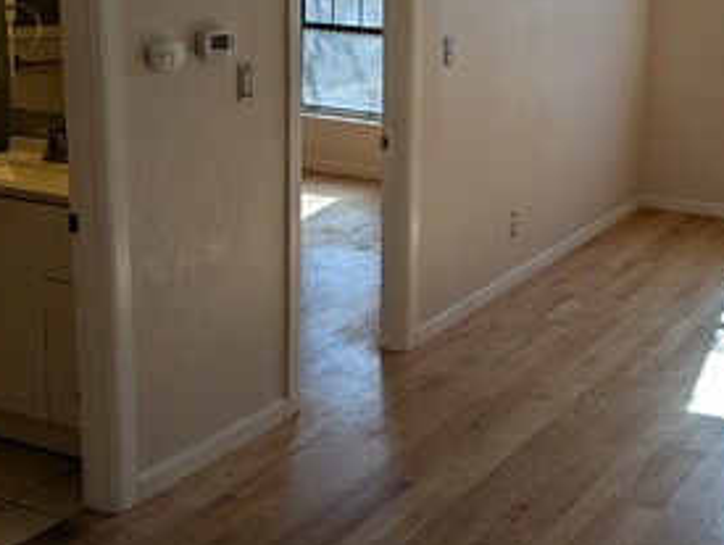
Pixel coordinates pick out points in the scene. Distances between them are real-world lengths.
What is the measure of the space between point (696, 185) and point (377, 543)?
4271 mm

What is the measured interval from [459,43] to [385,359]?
1.29 metres

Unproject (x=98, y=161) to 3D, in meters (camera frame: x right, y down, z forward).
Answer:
(-0.68, -0.29, 3.10)

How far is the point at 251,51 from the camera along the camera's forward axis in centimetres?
350

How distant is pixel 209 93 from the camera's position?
3.39 metres

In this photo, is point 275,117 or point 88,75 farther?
point 275,117

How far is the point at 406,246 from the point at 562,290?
118 cm

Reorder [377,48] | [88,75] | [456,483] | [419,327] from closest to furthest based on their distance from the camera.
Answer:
[88,75], [456,483], [419,327], [377,48]

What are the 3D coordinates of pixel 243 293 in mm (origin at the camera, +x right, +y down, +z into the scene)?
(-362, 61, 3706)

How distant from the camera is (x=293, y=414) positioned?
404cm

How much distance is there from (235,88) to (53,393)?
1.07 metres

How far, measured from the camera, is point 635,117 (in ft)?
22.0

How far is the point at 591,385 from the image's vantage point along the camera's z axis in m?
4.32

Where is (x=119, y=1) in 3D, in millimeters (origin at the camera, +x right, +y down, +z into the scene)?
(-617, -697, 3025)

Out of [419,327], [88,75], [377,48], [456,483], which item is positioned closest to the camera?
[88,75]

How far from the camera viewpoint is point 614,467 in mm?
3679

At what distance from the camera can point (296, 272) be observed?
388cm

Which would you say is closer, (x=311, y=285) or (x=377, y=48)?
(x=311, y=285)

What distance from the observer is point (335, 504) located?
3.46 metres

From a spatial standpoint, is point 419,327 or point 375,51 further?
point 375,51

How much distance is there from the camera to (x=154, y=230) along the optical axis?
331cm

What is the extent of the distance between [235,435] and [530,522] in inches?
39.2

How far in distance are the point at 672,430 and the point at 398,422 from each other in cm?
93
